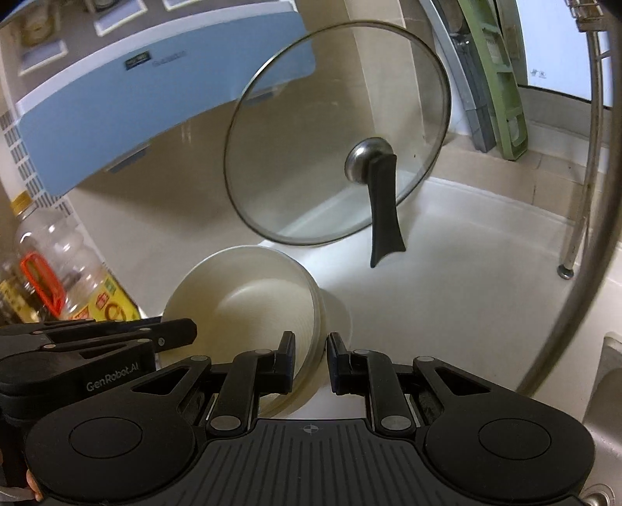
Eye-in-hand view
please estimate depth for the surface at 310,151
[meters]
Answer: 0.407 m
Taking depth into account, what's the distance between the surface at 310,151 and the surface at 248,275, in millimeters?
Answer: 281 mm
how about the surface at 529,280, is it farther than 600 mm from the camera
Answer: No
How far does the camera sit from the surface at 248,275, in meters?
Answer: 0.195 m
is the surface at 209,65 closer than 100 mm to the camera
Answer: No
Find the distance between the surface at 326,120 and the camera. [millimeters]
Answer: 403 mm
